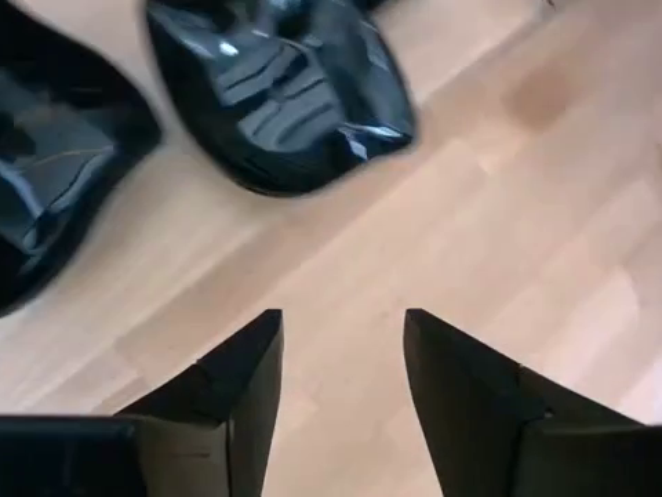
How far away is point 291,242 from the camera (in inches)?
13.64

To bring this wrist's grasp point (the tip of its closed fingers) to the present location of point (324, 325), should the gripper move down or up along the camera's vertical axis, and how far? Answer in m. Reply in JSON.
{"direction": "down", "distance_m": 0.040}

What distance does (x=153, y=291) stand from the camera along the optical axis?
1.042ft

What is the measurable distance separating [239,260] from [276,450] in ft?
0.48

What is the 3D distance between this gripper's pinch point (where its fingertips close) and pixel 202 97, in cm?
10.5

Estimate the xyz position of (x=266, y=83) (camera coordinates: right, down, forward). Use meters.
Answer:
(-0.024, -0.061, 0.165)

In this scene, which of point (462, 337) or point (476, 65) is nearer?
point (462, 337)

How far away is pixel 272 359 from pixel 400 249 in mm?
293

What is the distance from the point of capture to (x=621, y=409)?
1.361ft

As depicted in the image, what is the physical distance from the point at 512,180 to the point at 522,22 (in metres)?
0.15

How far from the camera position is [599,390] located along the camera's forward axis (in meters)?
0.41

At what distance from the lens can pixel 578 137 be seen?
0.42 metres

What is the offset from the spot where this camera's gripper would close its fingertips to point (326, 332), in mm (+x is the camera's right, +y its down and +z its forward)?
(-8, 45, 240)

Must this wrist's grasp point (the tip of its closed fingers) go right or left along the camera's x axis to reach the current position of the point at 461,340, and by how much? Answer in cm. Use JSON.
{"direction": "right", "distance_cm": 2.2}

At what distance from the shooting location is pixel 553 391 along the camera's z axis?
0.226ft

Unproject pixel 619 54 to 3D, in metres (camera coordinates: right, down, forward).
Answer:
(0.275, -0.185, 0.442)

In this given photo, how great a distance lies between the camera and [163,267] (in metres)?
0.32

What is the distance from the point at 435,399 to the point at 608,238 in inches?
16.26

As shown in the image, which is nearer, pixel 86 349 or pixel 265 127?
pixel 265 127

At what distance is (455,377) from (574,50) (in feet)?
1.50

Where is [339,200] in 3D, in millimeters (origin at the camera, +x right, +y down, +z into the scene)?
(6, -38, 359)

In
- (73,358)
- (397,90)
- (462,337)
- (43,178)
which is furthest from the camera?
(73,358)

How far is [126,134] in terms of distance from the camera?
16.5 cm

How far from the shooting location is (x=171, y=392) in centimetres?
6.3

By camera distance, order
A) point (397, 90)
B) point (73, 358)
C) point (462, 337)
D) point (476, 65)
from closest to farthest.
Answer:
1. point (462, 337)
2. point (397, 90)
3. point (73, 358)
4. point (476, 65)

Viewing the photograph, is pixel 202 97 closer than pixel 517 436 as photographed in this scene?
No

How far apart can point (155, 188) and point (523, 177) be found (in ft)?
1.02
